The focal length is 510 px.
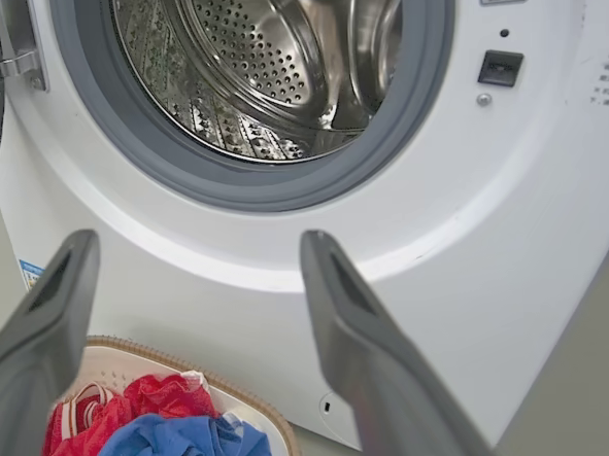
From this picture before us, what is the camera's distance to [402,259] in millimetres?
456

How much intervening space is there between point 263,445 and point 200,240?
0.22m

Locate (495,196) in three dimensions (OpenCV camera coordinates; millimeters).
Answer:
(132, -24, 402)

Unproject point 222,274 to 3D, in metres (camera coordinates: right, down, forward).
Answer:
(-0.087, 0.048, 0.533)

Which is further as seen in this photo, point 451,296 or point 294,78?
point 294,78

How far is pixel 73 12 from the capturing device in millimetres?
431

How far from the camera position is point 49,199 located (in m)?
0.55

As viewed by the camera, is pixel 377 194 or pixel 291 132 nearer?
pixel 377 194

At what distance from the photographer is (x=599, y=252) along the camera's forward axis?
39.9 centimetres

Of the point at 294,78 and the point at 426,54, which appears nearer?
the point at 426,54

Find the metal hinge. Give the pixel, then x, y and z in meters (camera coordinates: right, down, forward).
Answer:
(13,16), at (-0.268, -0.199, 0.425)

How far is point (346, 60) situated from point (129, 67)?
1.184 ft

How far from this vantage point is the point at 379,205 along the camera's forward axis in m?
0.45

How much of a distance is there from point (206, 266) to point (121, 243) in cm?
10.5

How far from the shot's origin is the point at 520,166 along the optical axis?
15.08 inches

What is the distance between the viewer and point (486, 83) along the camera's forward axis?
0.37 meters

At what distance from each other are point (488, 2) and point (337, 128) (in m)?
0.49

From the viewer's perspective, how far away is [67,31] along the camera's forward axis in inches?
17.32
